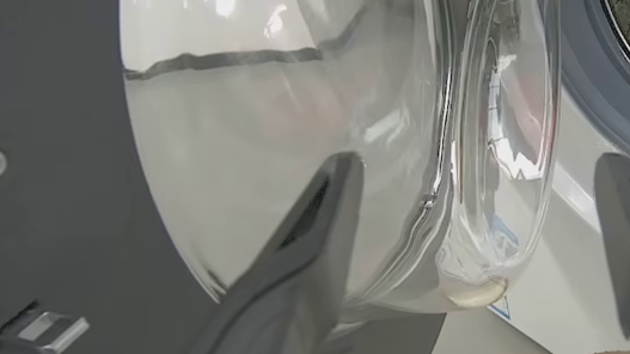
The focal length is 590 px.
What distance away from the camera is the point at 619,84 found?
467 millimetres

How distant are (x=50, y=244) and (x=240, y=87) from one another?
7.9 cm

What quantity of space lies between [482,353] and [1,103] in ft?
2.210

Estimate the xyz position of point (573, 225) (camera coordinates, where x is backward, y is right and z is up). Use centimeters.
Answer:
(-51.5, 23.7, -4.8)

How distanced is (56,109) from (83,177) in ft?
0.069

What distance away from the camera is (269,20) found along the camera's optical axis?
22.4 centimetres

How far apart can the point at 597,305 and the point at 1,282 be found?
508mm

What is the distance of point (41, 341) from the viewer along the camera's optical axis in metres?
0.182

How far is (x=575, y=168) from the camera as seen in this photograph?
0.498 metres

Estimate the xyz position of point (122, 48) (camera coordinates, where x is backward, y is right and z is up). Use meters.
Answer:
(-0.197, -0.059, 0.040)

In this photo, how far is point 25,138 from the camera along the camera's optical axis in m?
0.175

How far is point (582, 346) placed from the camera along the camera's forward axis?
588 mm

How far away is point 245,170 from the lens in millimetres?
230

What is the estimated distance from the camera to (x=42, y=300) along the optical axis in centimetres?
18.2

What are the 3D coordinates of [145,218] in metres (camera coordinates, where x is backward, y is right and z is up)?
(-0.207, -0.053, -0.013)

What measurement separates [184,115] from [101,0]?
1.77 inches

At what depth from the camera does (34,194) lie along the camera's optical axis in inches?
7.00
